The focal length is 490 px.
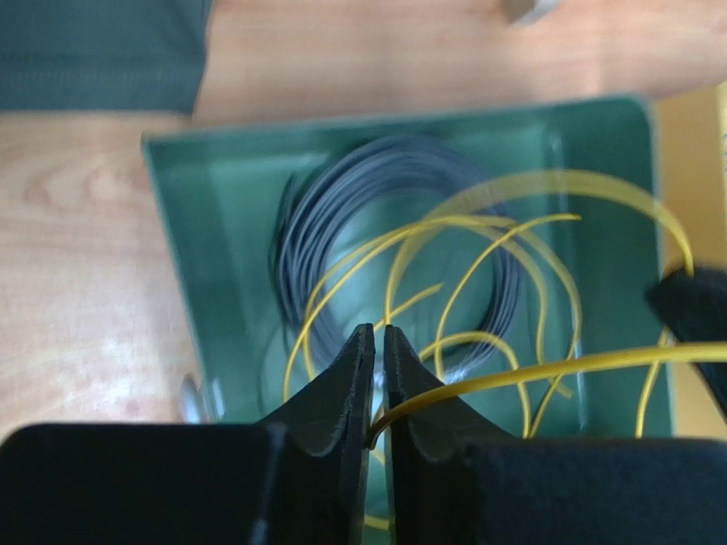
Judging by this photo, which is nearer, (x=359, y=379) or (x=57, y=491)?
(x=57, y=491)

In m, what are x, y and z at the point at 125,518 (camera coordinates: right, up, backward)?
(-0.014, -0.015, -0.030)

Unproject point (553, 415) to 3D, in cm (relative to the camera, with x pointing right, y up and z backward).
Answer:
(10.5, -8.0, -26.8)

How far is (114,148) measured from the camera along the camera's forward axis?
0.655 feet

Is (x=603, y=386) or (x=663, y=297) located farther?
(x=603, y=386)

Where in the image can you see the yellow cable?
(572, 360)

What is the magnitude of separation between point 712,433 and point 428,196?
18.9 cm

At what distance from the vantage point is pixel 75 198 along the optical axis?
19.7 centimetres

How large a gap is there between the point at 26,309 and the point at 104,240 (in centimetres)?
3.9

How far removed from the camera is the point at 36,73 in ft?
0.602

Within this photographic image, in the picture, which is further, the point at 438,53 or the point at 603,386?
the point at 603,386

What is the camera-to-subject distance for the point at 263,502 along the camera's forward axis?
3.0 cm

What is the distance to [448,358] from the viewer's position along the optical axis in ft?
0.796

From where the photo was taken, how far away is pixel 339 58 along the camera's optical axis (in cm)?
22.1

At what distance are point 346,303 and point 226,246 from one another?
5.9 cm

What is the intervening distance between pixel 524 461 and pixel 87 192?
0.210 meters

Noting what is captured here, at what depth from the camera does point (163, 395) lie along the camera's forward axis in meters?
0.213

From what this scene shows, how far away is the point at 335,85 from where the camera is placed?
222 mm

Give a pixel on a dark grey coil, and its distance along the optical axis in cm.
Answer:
[322,216], 21.3 cm
